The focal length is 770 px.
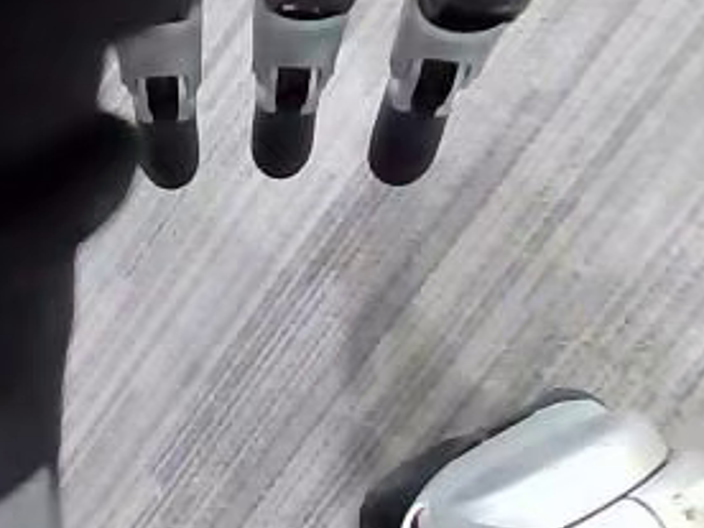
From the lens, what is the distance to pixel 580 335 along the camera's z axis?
614 mm

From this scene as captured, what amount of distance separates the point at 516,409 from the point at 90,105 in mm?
576

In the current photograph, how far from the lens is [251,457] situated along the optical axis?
61.4 centimetres

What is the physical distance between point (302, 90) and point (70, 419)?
0.53 m

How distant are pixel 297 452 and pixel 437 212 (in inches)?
8.50

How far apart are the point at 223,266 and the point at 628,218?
299 millimetres

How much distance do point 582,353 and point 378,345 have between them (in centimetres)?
14.1

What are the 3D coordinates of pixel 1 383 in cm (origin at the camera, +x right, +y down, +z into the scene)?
(-3.1, 1.1, 6.4)

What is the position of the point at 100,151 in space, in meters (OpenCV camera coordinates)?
(-0.021, -0.010, 0.063)

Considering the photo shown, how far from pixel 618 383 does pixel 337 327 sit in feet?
0.65

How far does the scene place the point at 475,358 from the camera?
0.62m

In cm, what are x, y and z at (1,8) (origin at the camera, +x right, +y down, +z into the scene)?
(-2.3, -1.7, 4.9)

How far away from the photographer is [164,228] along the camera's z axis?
0.66 metres

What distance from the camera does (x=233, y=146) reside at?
0.67 m

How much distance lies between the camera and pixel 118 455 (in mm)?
624

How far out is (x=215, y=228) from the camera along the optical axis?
2.143 feet

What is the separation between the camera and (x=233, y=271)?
644 millimetres

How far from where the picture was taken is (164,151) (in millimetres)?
196
